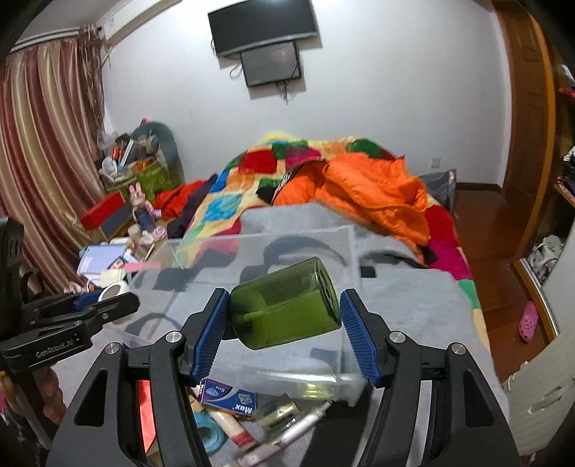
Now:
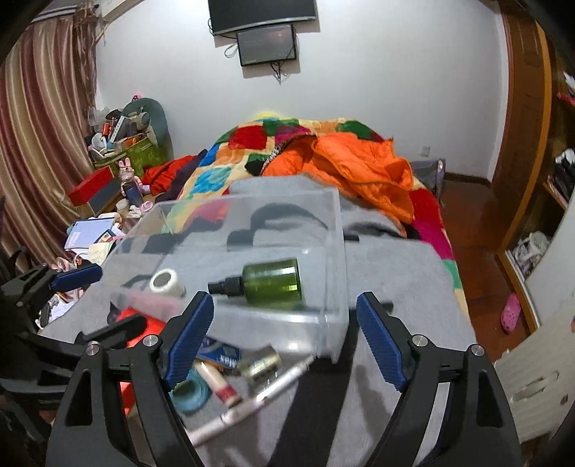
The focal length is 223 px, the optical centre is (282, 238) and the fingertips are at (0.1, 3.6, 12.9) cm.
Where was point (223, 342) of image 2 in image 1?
[239, 388]
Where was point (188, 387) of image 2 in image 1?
[205, 432]
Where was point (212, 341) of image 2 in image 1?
[228, 388]
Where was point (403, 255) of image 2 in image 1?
[421, 287]
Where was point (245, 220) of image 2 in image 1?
[258, 255]
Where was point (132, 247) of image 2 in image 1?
[143, 282]
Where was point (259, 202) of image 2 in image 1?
[272, 237]
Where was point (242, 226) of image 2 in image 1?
[255, 261]
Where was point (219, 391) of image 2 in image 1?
[235, 437]
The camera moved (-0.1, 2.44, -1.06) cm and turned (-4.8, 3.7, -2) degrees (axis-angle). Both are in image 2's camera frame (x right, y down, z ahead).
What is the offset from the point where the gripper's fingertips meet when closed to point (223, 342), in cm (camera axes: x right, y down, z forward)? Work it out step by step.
Match in image 1: (239, 388)
Lens distortion: too large to triangulate
Depth ≈ 17.9 cm
Right of the camera ≈ -5.3 cm
Down from the camera ≈ 9.3 cm
From the fingertips = (right, down, depth) - fingertips = (-5.3, 9.3, 17.9) - (0.1, 3.6, 12.9) = (-5.4, 5.7, 5.0) cm
Between the fingers? no
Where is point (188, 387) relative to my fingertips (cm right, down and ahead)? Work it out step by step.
Match in image 1: (205, 432)
Lens distortion: too large to triangulate
Depth ≈ 14.5 cm
Right of the camera ≈ -8.0 cm
Down from the camera ≈ 12.7 cm
From the fingertips = (right, down, depth) - fingertips = (-8.0, 12.7, 14.5) - (0.1, 3.6, 12.9) = (-8.1, 9.1, 1.6) cm
Between the fingers? no
